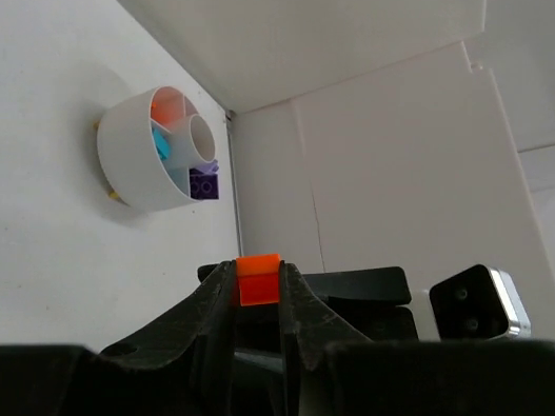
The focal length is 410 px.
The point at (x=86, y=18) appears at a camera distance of 54.1 cm.
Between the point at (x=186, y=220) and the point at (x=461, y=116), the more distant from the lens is the point at (x=461, y=116).
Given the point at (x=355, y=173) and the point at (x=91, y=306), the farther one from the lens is the point at (x=355, y=173).
